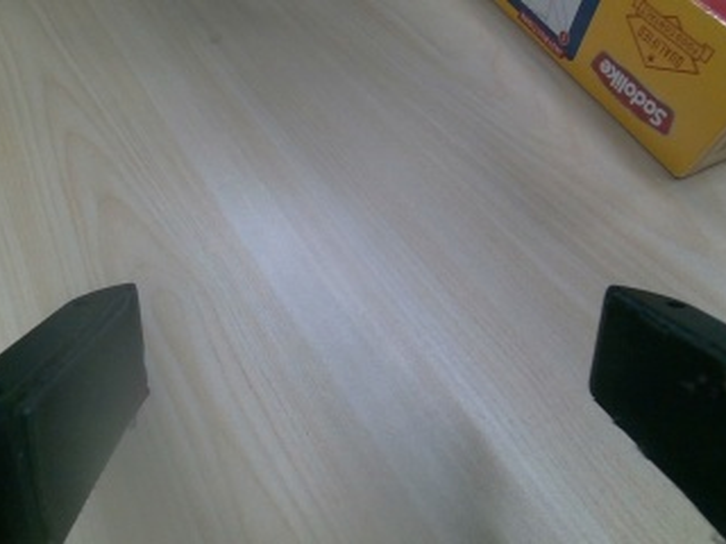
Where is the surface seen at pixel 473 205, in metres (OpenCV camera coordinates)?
(0.040, -0.025, 0.185)

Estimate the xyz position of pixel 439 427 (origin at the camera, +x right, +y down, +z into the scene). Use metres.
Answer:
(0.022, 0.045, 0.146)

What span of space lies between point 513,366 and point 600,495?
0.132ft

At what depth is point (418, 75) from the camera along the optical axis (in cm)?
21.8

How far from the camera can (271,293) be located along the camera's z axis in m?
0.17

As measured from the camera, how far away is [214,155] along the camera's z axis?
19.6 cm

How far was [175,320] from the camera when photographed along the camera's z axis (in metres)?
0.16

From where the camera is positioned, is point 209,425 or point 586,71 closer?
point 209,425

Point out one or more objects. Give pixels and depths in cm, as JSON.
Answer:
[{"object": "box", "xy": [679, 87], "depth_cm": 17.7}]

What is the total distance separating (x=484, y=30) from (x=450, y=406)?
0.18 m

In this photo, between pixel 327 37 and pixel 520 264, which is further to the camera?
pixel 327 37

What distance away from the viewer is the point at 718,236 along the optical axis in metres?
0.18

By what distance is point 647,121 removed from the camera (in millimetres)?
192

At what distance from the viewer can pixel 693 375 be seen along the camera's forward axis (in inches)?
2.96

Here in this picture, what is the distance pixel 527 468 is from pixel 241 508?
0.08 m

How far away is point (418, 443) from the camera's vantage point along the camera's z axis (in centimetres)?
14.4

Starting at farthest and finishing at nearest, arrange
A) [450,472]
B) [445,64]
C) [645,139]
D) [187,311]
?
1. [445,64]
2. [645,139]
3. [187,311]
4. [450,472]

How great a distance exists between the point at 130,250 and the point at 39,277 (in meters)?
0.03
